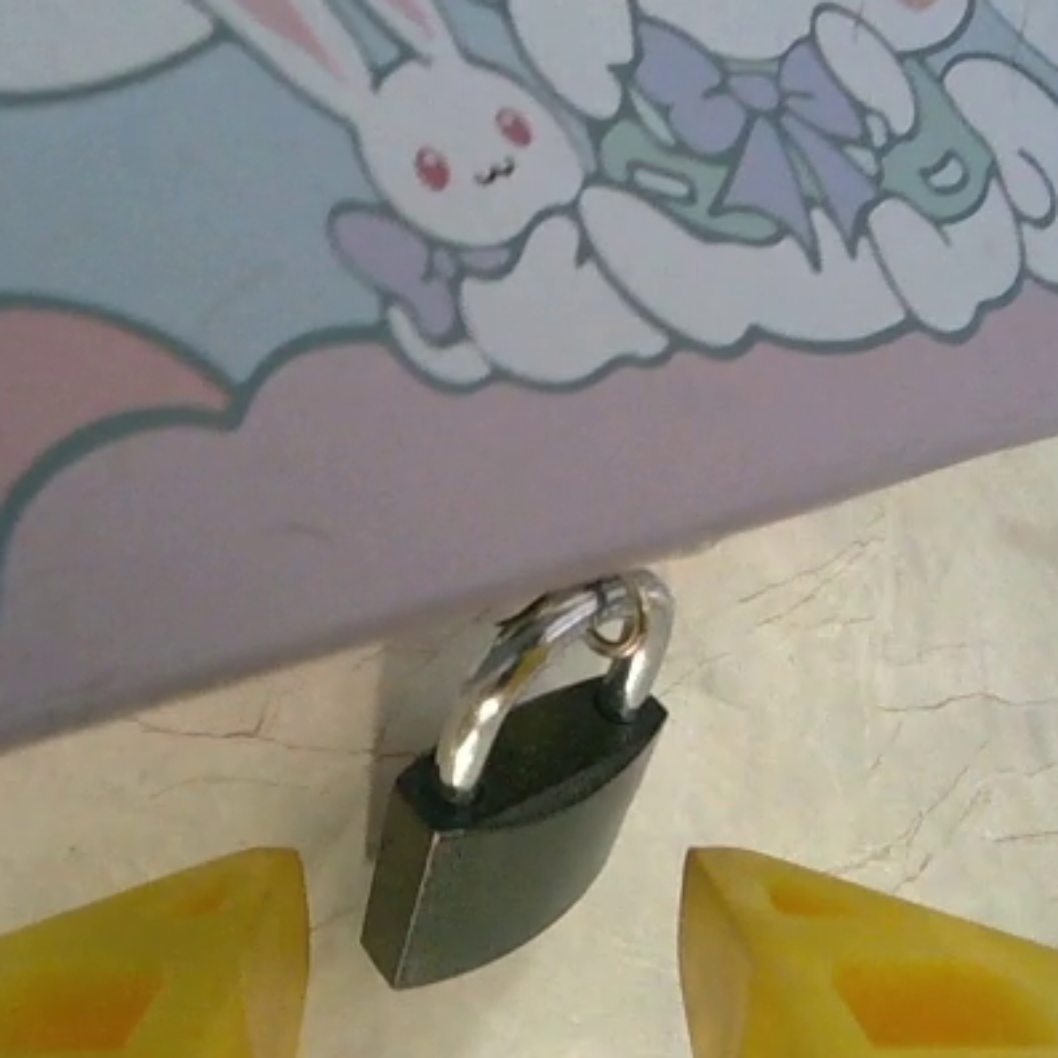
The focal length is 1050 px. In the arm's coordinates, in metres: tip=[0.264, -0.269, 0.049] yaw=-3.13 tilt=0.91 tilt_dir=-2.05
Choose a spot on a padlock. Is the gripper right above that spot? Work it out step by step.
Padlock: at (515, 816)
Going straight down, the gripper lands at: (435, 904)
Gap right in the picture: about 0.004 m
Gap up in the picture: about 0.008 m
Picture right, in the arm's axes = (cos(yaw), sin(yaw)) = (cos(-3.13), sin(-3.13)) = (-1.000, -0.012)
Picture up, in the arm's axes = (-sin(yaw), cos(yaw)) = (0.012, -1.000)
Move = gap right * picture right + gap up * picture up = 0.004 * (-1.000, -0.012) + 0.008 * (0.012, -1.000) = (-0.004, -0.008) m
Goal = tip + move = (0.264, -0.269) + (-0.004, -0.008) = (0.260, -0.277) m
Distance to move = sqrt((-0.004)^2 + (-0.008)^2) = 0.009 m
Lined up (within 0.02 m)? 0.009 < 0.02, so yes
